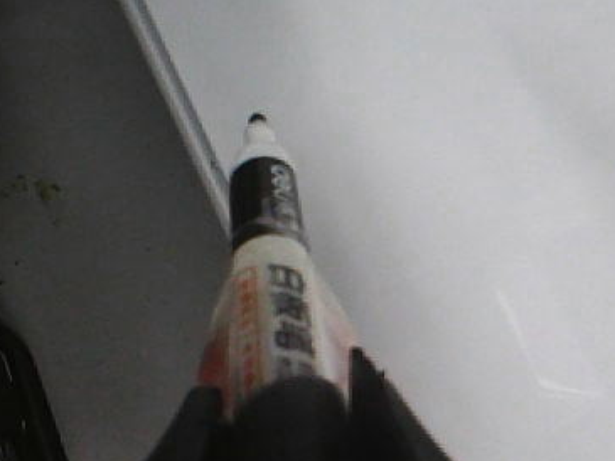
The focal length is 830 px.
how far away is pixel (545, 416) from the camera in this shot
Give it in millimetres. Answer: 343 mm.
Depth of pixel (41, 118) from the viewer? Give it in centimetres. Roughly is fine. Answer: 119 cm.
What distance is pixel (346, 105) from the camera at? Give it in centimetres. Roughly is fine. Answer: 39 cm.
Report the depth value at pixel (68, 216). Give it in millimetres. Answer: 1153 mm.
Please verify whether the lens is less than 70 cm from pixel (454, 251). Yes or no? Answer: Yes.
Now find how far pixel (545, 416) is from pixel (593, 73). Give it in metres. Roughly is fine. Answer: 0.14 m.
